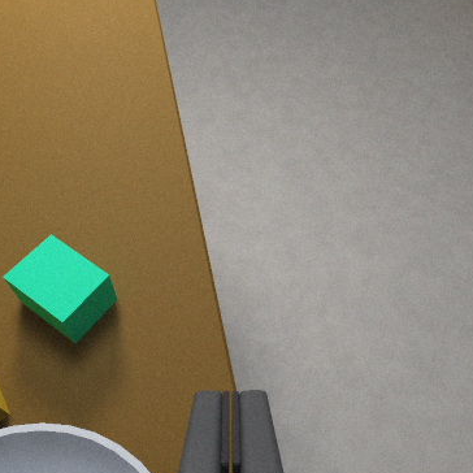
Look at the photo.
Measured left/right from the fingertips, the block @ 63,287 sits 9 cm left.
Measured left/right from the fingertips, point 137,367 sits 5 cm left.
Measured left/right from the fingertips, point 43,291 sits 9 cm left.
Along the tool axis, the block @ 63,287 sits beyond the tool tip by 11 cm.
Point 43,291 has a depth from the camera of 24 cm.
